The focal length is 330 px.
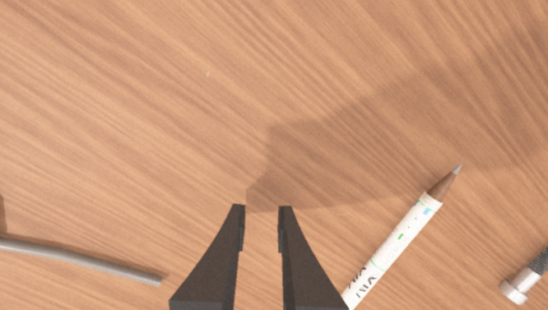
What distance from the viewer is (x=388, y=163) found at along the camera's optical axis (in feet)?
0.47

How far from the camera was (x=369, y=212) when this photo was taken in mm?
154

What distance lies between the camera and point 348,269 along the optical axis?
6.59 inches

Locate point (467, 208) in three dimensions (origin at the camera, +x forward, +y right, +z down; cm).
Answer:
(16.3, 9.3, 2.6)

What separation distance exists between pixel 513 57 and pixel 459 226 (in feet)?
0.27

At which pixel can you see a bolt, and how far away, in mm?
(531, 273), 178 mm

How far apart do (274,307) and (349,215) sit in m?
0.07

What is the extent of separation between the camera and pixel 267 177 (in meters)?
0.14

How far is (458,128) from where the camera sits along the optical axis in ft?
0.47

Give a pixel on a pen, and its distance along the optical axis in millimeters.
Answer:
(398,240), 154 millimeters

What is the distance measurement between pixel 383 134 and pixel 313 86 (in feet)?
0.12

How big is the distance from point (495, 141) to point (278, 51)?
0.11 m

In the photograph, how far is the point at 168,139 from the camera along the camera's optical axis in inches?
4.85

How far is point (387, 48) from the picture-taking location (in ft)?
0.40

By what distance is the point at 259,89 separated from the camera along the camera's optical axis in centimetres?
12.1

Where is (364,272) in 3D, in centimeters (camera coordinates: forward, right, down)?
(16.2, 4.4, 5.7)
